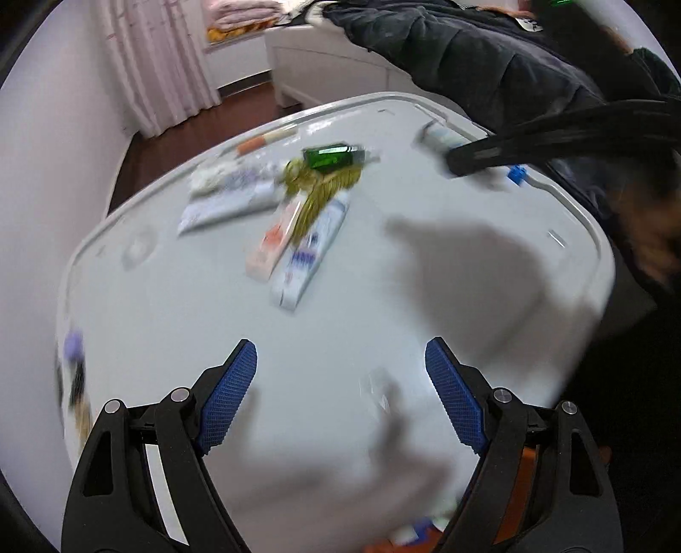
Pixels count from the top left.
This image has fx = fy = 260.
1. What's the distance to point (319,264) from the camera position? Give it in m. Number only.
0.205
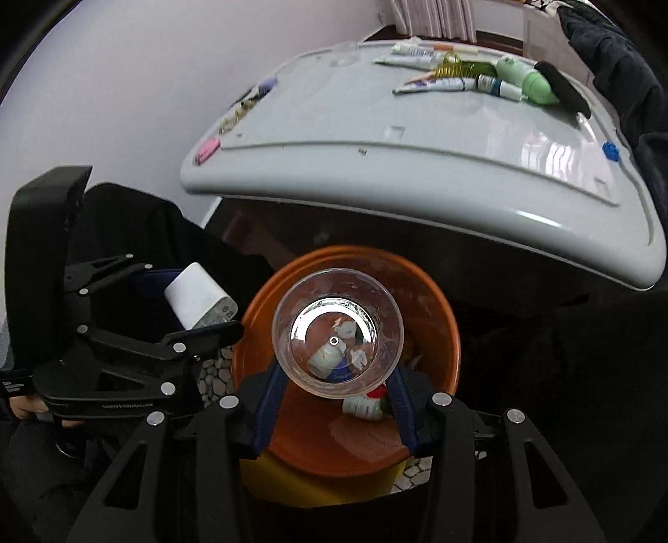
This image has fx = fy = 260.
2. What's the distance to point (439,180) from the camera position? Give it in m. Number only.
0.181
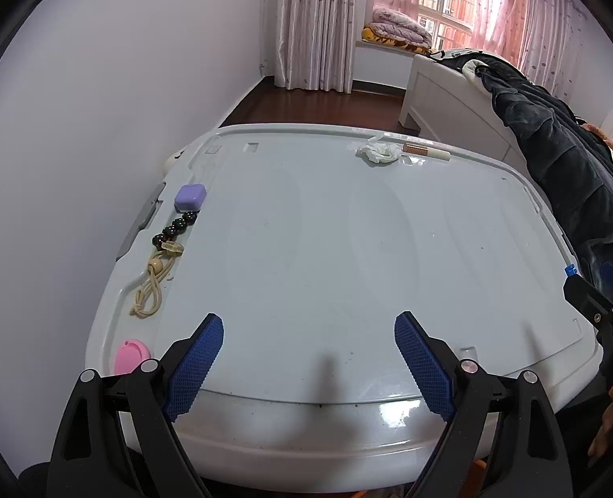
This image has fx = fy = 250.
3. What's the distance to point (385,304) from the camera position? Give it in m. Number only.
0.192
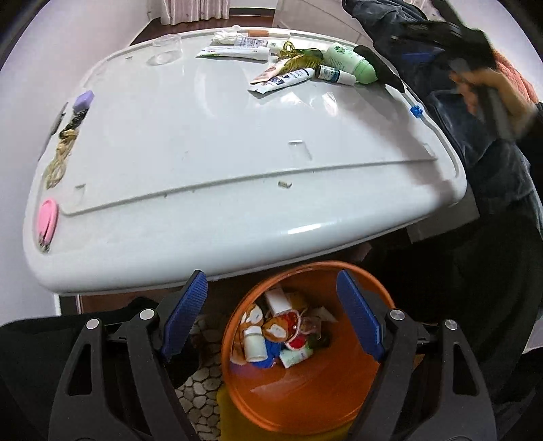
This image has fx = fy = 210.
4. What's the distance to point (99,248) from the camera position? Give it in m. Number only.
0.124
